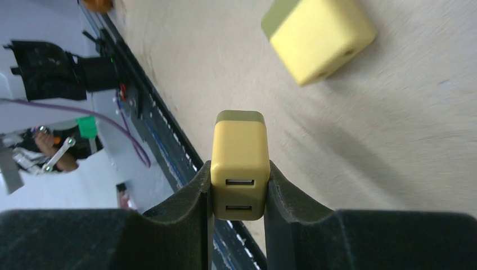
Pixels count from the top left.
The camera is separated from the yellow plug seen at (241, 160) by 10.8 cm.
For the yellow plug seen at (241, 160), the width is 2.6 cm.
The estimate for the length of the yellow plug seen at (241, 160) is 5.5 cm.
